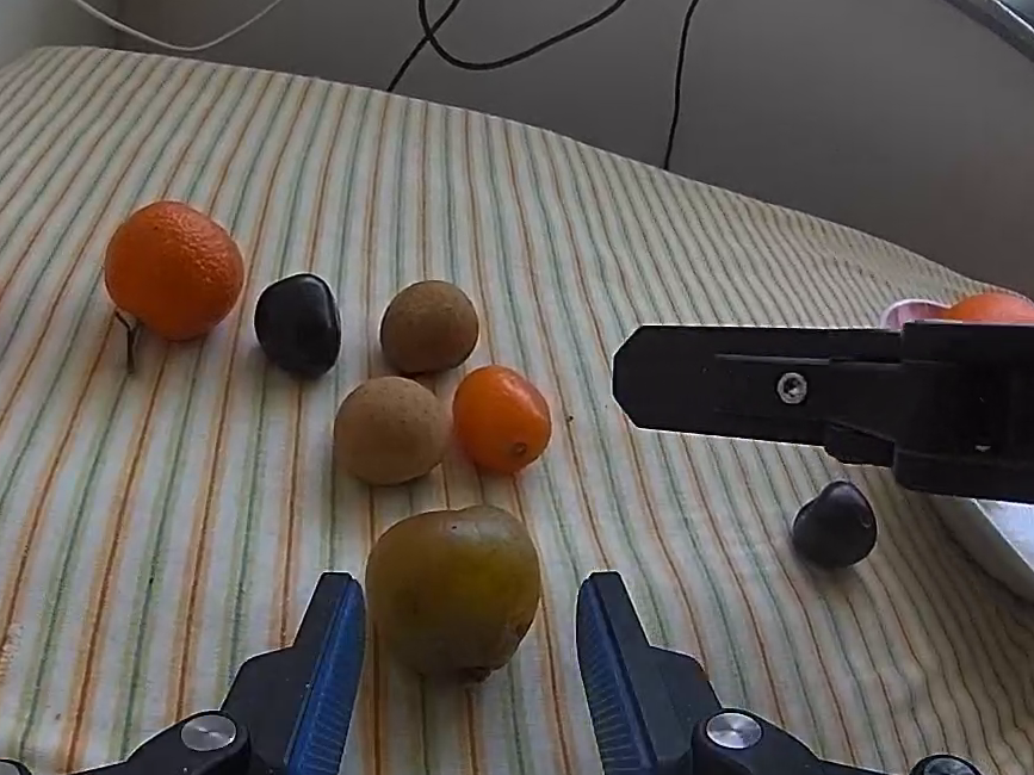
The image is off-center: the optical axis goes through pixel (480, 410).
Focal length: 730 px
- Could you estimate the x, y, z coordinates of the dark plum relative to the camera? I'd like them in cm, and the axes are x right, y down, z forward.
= (-4.2, -2.0, 17.6)
